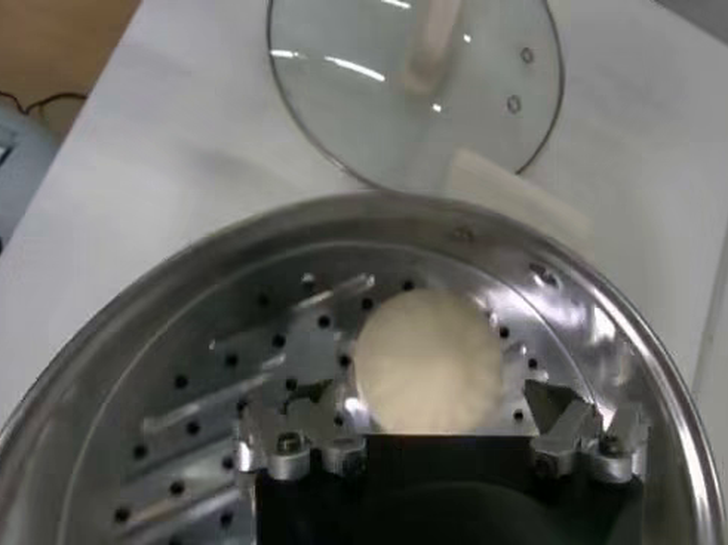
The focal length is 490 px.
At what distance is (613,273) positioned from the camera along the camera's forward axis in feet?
1.475

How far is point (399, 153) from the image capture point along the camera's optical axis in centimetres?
42.7

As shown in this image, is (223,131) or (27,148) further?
(27,148)

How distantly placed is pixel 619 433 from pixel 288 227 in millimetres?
177

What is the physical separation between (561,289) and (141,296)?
209mm

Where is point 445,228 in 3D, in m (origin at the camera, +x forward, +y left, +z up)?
(0.257, -0.044, 0.023)

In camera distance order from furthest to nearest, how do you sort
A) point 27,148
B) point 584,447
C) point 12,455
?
point 27,148, point 12,455, point 584,447

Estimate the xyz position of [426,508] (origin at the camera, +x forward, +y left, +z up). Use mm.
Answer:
(126, -17, -62)

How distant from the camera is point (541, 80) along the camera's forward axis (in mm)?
456

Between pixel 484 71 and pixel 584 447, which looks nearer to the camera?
pixel 584 447

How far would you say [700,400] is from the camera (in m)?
0.437

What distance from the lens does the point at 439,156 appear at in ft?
1.415

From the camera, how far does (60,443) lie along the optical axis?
23.5 centimetres

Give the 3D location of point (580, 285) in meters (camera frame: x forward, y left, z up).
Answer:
(0.242, -0.112, -0.006)

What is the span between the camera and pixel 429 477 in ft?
0.468

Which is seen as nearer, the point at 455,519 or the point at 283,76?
the point at 455,519

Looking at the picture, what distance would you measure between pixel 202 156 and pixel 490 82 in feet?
0.874

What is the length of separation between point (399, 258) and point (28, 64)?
117.1 centimetres

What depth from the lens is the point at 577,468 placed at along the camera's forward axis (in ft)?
0.475

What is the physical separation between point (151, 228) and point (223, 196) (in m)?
0.059

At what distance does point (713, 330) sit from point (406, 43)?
0.410m

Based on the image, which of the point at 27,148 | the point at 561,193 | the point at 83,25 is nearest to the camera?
the point at 561,193

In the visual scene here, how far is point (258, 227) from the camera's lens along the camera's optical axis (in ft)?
0.825
